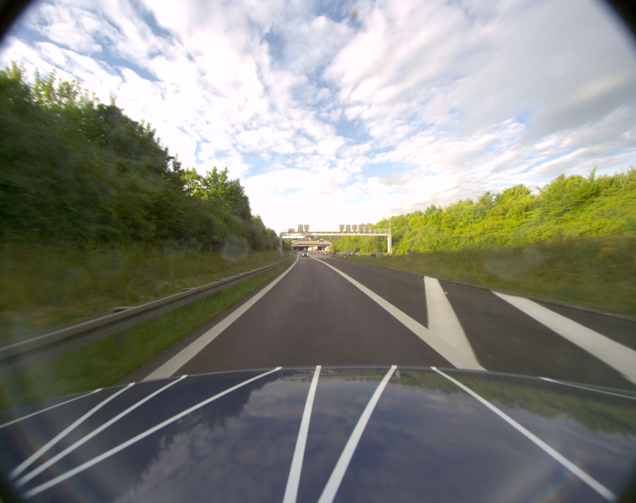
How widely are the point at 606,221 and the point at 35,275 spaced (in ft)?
161

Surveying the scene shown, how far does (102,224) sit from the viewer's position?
923cm

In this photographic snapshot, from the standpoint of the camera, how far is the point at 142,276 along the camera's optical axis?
8003 mm

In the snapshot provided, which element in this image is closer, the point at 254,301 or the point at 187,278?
the point at 254,301

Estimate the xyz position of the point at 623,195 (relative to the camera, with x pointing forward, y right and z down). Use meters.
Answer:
(31.19, 42.49, -8.14)

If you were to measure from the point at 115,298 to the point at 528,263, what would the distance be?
1587 cm

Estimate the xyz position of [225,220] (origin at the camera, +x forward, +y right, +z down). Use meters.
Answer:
(19.57, -8.24, -2.91)

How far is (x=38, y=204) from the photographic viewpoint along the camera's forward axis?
650cm

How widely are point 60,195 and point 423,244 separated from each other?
5694cm

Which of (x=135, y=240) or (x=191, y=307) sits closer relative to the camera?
(x=191, y=307)

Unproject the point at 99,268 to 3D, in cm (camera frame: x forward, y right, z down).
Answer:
(707, -695, 46)

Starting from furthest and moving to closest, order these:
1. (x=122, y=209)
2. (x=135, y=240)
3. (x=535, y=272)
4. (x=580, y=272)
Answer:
1. (x=135, y=240)
2. (x=122, y=209)
3. (x=535, y=272)
4. (x=580, y=272)

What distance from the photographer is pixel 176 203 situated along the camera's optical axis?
12955 mm

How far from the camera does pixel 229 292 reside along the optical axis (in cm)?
908

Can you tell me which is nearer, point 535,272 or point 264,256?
point 535,272

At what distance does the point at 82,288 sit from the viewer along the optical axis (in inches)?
236

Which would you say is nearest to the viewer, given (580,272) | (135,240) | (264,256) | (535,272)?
(580,272)

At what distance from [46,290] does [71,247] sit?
10.2 feet

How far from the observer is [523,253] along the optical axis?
1089 cm

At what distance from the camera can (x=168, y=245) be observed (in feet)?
42.5

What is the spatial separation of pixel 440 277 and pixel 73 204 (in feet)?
49.5

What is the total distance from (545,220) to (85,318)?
5296 cm

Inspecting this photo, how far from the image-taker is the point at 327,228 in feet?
201
